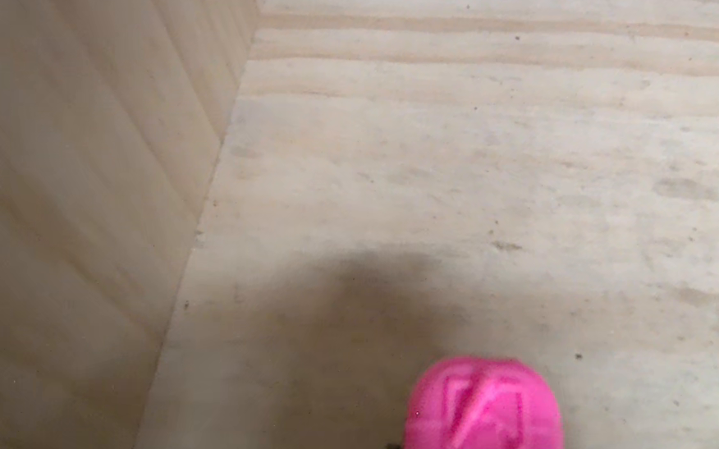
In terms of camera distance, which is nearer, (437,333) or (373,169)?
(437,333)

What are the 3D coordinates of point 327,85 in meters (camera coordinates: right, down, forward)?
(-0.008, -0.037, 0.163)

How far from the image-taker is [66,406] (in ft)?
0.336

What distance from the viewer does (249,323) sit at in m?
0.132

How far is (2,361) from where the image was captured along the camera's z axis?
89 mm

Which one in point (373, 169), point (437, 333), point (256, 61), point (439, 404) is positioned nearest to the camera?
point (439, 404)

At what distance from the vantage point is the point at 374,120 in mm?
156

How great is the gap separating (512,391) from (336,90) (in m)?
0.103

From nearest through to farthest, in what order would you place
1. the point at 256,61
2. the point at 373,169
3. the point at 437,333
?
the point at 437,333
the point at 373,169
the point at 256,61

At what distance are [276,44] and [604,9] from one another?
0.104 metres

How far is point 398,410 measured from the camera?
0.391ft

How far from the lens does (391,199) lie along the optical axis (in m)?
0.144

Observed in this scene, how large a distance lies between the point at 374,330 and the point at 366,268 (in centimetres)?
1.5

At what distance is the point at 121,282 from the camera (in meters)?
0.116

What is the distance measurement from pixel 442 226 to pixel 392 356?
0.108ft

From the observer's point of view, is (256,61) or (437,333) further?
(256,61)

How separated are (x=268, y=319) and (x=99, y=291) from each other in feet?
0.118

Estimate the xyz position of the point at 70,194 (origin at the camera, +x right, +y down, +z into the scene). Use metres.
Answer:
(-0.045, -0.005, 0.100)

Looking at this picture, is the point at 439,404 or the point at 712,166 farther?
the point at 712,166

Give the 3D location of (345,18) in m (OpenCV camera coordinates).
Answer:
(-0.003, -0.060, 0.175)

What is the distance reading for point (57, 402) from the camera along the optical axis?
0.100 m

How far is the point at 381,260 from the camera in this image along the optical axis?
136 millimetres

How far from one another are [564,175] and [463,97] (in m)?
0.036
